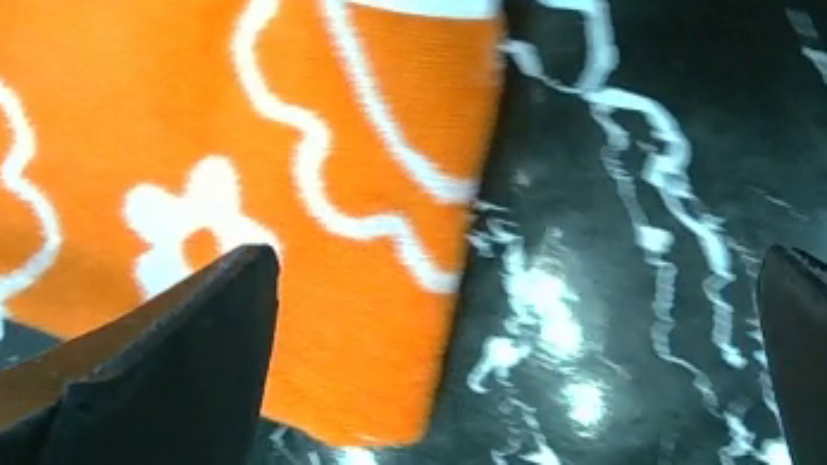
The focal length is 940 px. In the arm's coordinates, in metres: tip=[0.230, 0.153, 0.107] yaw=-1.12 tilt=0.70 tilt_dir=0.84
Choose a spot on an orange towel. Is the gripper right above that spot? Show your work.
Orange towel: pixel (44, 94)
Going straight down, the gripper lands at: (634, 142)
Error right in the image ≈ -0.164 m
Error up in the image ≈ 0.010 m
Image right, in the arm's axes = (cos(yaw), sin(yaw)) = (cos(-1.12), sin(-1.12)) = (0.436, -0.900)
Image up, in the arm's axes = (-sin(yaw), cos(yaw)) = (0.900, 0.436)
Move = error right × image right + error up × image up = -0.164 × (0.436, -0.900) + 0.010 × (0.900, 0.436) = (-0.063, 0.152) m
Goal = tip + move = (0.230, 0.153) + (-0.063, 0.152) = (0.167, 0.305) m
Distance to move = √((-0.063)² + 0.152²) = 0.165 m
Lined up (within 0.02 m)? 0.165 ≥ 0.02, so no
